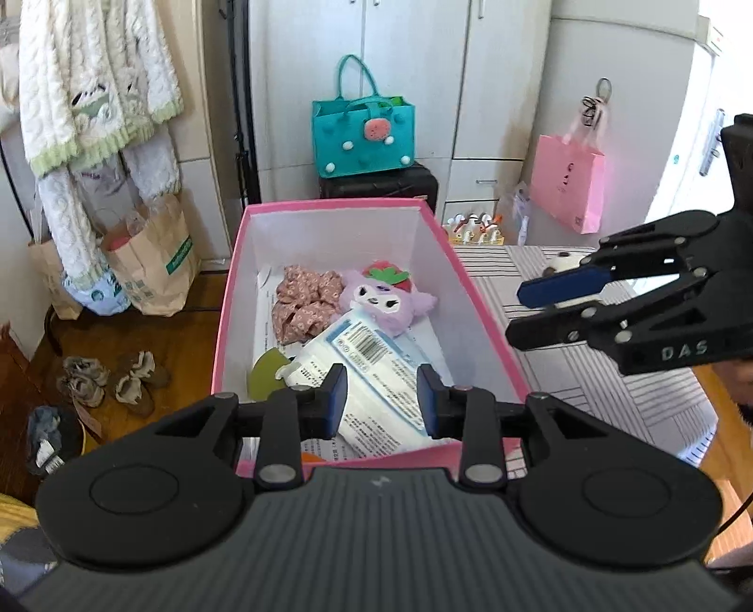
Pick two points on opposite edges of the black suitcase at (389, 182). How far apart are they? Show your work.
True size ≈ 29.8 cm
Opposite edges: (342, 177), (438, 188)
Apparent size = √((438 − 342)² + (188 − 177)²) = 97 px
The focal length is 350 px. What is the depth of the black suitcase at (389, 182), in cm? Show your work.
Depth = focal length × true size ÷ apparent size = 350 × 29.8 ÷ 97 = 107.5 cm
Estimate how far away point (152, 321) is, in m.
1.20
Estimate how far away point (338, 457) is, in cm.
27.3
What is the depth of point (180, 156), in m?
1.05
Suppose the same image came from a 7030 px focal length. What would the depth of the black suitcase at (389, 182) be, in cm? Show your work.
Depth = focal length × true size ÷ apparent size = 7030 × 29.8 ÷ 97 = 2159.7 cm
